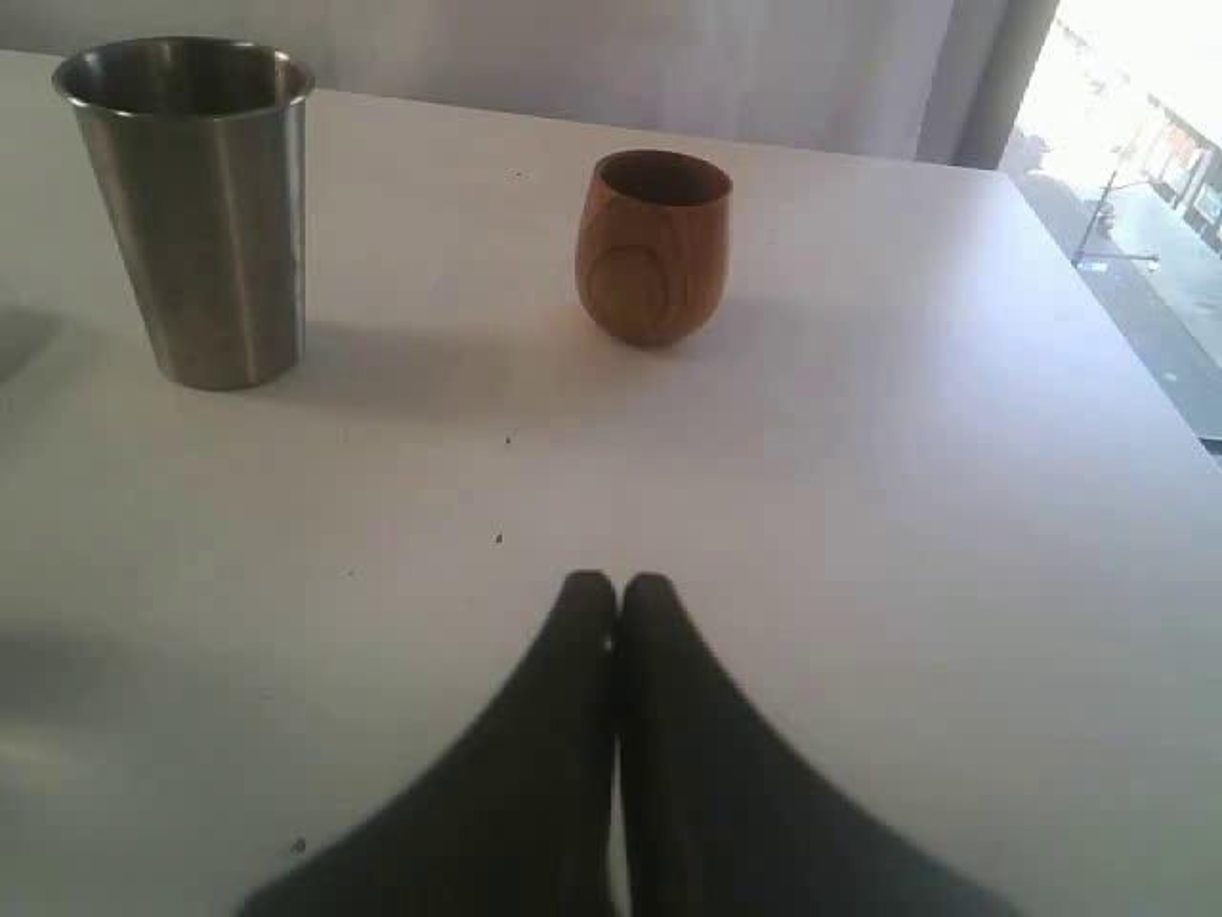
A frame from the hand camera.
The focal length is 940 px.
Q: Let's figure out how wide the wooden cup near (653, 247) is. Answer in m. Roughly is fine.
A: 0.07
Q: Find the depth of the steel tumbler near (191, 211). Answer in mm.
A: 335
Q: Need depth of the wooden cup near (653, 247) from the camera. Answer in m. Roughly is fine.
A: 0.42
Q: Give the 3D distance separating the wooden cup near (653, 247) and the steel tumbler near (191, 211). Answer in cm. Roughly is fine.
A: 19
